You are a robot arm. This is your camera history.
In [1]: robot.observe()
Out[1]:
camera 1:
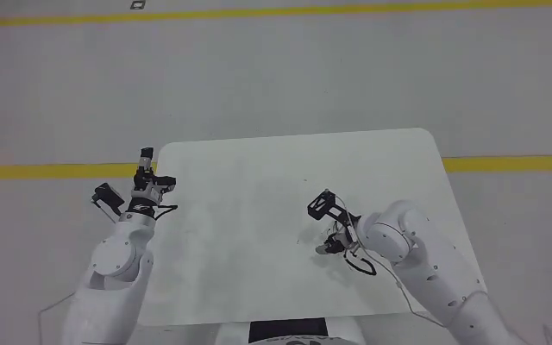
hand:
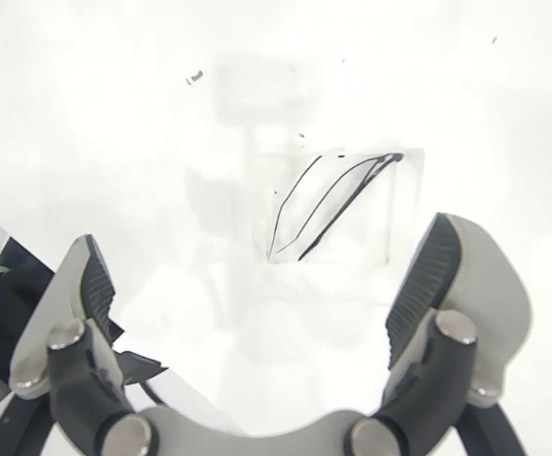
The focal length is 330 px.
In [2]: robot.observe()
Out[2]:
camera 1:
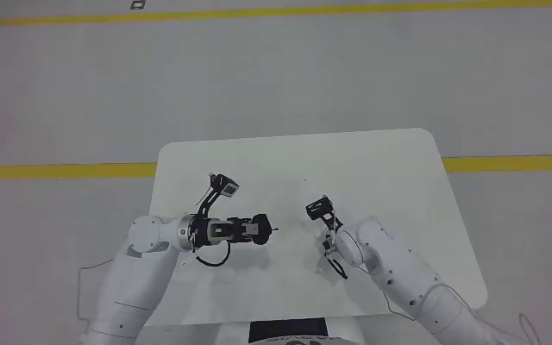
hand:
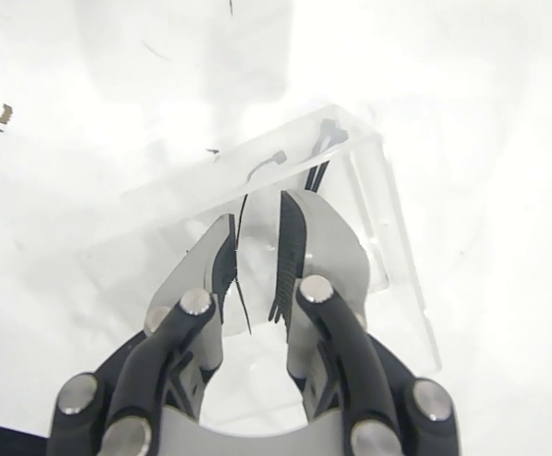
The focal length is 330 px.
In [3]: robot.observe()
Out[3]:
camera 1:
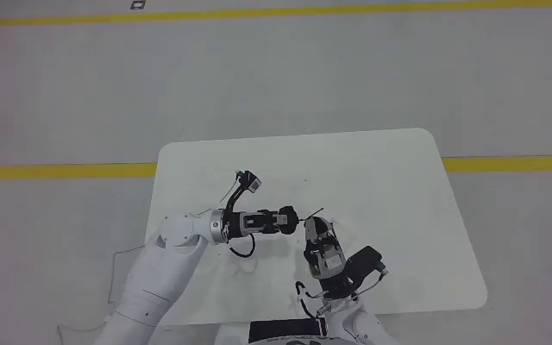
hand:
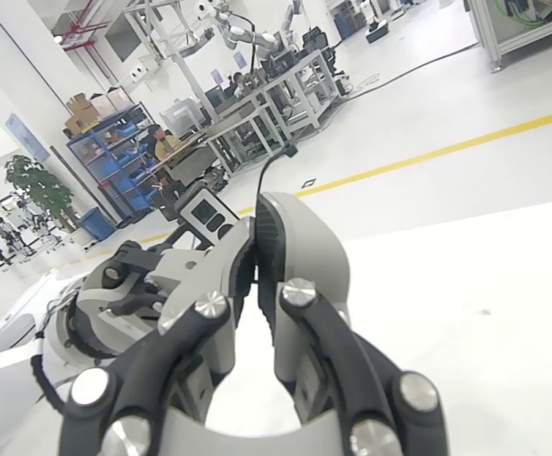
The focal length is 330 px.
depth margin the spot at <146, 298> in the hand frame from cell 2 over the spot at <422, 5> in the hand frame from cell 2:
5.3 cm
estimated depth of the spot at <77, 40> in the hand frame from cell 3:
624.1 cm
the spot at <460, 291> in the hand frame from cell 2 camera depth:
16.0 cm
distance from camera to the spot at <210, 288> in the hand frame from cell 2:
9.0 cm
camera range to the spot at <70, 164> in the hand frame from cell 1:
22.8 cm
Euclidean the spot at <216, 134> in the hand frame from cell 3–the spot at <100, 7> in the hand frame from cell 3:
487.9 cm
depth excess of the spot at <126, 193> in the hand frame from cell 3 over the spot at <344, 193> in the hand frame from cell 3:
232.7 cm
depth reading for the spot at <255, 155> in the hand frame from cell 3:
441.6 cm
